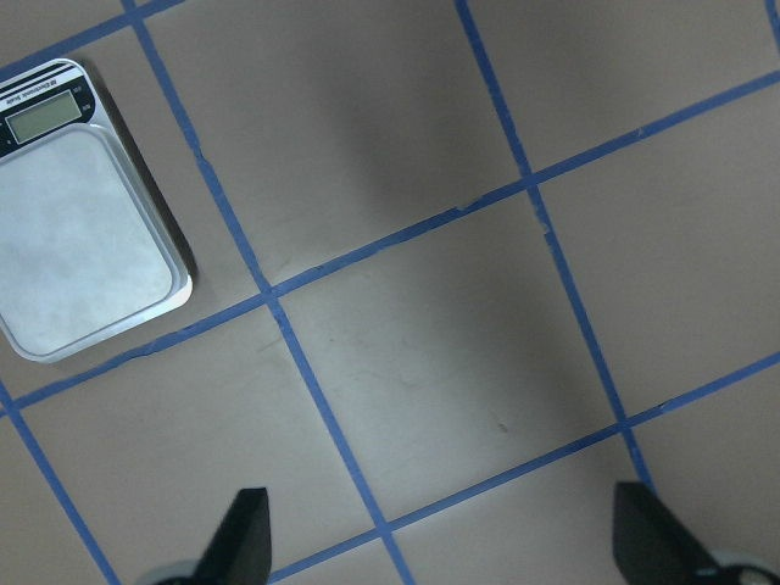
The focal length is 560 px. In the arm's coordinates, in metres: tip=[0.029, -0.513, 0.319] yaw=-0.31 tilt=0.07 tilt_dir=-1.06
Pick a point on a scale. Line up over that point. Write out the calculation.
Scale: at (93, 267)
Where the gripper would land: (387, 304)
Offset right in the image: about -0.228 m
Offset up in the image: about 0.036 m
Image right, in the arm's axes = (cos(yaw), sin(yaw)) = (cos(-0.31), sin(-0.31)) = (0.952, -0.305)
Image up, in the arm's axes = (-sin(yaw), cos(yaw)) = (0.305, 0.952)
Move = offset right * image right + offset up * image up = -0.228 * (0.952, -0.305) + 0.036 * (0.305, 0.952) = (-0.206, 0.104) m
New position = tip + move = (0.029, -0.513) + (-0.206, 0.104) = (-0.177, -0.409) m
Distance to move = sqrt((-0.206)^2 + 0.104^2) = 0.231 m
Lined up before the move (within 0.02 m)? 0.231 >= 0.02, so no
